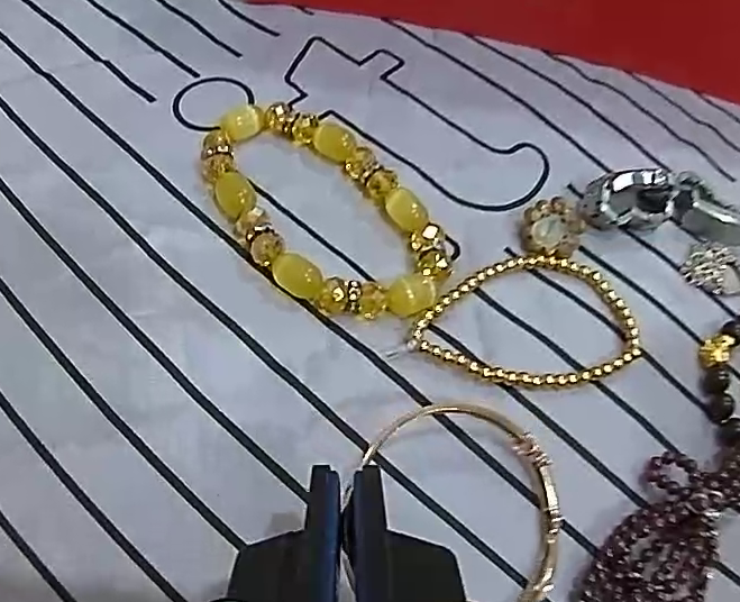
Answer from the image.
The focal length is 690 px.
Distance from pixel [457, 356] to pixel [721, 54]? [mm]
~174 mm.
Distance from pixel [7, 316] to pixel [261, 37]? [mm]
~136 mm.
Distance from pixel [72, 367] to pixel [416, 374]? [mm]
~86 mm.
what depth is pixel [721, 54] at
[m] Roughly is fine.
~0.24 m.
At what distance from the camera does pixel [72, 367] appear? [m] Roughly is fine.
~0.16 m.
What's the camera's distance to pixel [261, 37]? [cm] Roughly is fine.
~24 cm.
